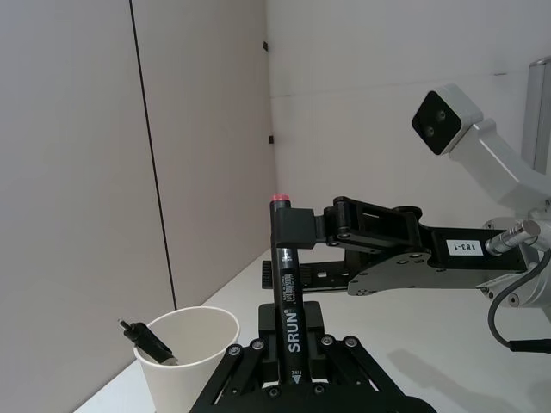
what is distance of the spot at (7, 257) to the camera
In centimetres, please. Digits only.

31

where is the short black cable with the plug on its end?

it's sticking out of the white cup.

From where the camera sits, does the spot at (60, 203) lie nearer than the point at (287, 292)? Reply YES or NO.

NO

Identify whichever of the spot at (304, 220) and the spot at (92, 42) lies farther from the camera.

spot at (92, 42)

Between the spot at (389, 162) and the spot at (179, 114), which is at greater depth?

spot at (389, 162)

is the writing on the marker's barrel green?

no, it's white

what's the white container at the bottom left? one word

cup

